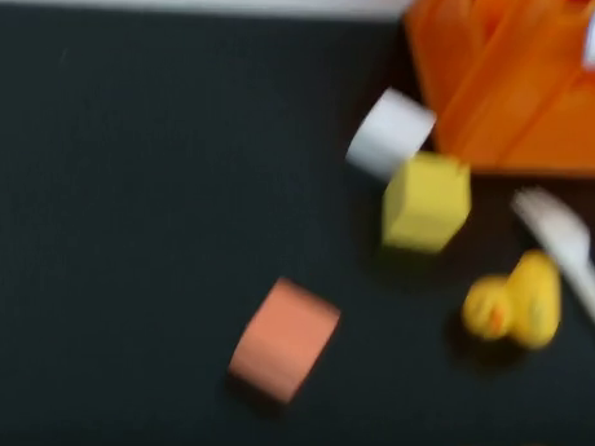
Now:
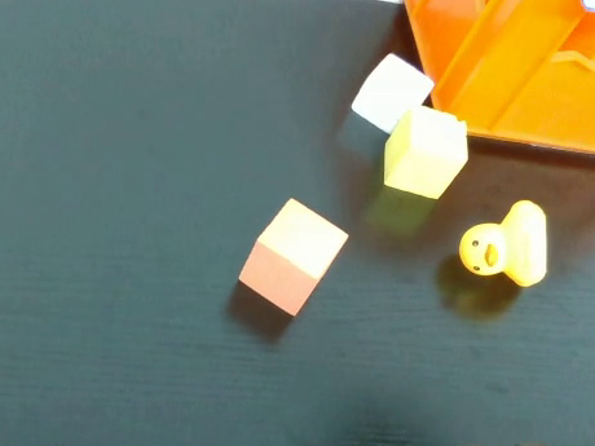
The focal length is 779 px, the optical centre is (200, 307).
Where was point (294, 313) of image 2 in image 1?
[287, 401]
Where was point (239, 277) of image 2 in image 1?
[228, 370]
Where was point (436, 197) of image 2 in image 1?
[437, 252]
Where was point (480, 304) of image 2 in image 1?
[486, 369]
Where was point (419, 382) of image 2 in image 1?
out of view
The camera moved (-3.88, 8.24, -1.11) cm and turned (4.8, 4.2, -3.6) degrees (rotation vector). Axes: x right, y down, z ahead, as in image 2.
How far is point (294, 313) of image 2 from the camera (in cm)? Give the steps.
In image 1: (287, 401)
Lens distortion: small
Without the rotation = (287, 401) rotated by (-4.8, -4.2, 3.6) degrees = (222, 471)
Disparity in y = 471 − 313 = 158 px
Pixels from centre = 471 − 307 = 164 px
Depth = (focal length × move down − pixels from centre × move ahead) ÷ disparity = (779 × 8.24 − 164 × (-1.11)) ÷ 158 = (6418.96 − (-182.04)) ÷ 158 = 6601 ÷ 158 = 41.8 cm
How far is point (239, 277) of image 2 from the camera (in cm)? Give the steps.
In image 1: (228, 370)
Lens distortion: small
Without the rotation = (228, 370) rotated by (-4.8, -4.2, 3.6) degrees = (165, 436)
Disparity in y = 436 − 277 = 159 px
Pixels from centre = 436 − 307 = 129 px
Depth = (focal length × move down − pixels from centre × move ahead) ÷ disparity = (779 × 8.24 − 129 × (-1.11)) ÷ 159 = (6418.96 − (-143.19)) ÷ 159 = 6562.15 ÷ 159 = 41.3 cm
